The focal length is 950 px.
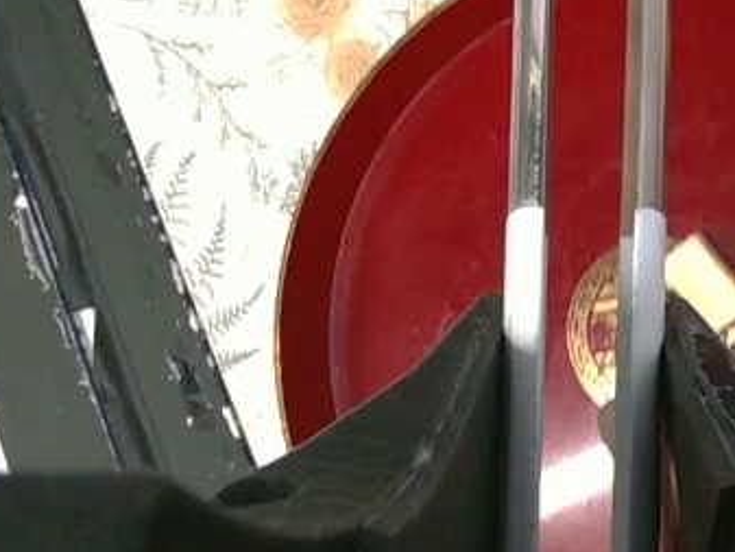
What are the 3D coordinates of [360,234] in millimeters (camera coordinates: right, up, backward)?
(-1, 18, -409)

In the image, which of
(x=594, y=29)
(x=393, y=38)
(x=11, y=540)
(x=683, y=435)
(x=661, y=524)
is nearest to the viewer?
(x=11, y=540)

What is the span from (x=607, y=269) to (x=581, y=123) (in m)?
0.06

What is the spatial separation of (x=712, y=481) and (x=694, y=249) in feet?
0.87

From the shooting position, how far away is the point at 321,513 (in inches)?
2.82

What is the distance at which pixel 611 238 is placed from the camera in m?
0.35

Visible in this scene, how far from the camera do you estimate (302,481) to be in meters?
0.08

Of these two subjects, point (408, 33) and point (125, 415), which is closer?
point (408, 33)

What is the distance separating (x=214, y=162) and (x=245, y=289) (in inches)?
2.36

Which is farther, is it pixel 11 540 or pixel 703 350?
pixel 703 350

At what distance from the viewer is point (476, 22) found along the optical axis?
0.38 metres

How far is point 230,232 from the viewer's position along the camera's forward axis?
17.51 inches

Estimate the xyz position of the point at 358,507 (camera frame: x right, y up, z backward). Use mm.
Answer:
(0, -17, -73)

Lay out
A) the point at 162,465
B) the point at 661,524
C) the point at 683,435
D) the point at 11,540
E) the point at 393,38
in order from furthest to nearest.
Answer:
the point at 162,465
the point at 393,38
the point at 661,524
the point at 683,435
the point at 11,540

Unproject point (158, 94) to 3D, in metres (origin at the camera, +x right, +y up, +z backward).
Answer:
(-0.094, 0.085, -0.468)

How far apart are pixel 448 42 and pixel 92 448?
0.25m

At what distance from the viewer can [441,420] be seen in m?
0.10

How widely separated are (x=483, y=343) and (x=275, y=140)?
0.33m

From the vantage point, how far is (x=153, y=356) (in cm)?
46.1

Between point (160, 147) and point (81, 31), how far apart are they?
77mm

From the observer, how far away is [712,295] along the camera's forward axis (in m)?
0.32

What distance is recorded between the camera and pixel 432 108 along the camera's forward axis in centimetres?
39.4
